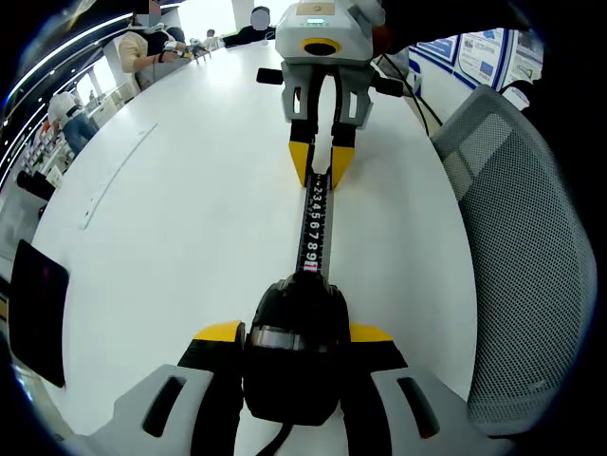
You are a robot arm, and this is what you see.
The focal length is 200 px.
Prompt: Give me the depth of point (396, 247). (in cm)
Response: From where the picture was taken, point (396, 247) is about 18 cm away.

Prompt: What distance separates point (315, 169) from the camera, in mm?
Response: Measured from the camera, point (315, 169) is 229 mm away.

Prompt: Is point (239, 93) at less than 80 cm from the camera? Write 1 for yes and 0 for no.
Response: 1

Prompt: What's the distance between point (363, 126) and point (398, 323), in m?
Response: The straight-line distance between point (363, 126) and point (398, 323) is 0.18 m.

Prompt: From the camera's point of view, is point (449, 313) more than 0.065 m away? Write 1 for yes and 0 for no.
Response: 1

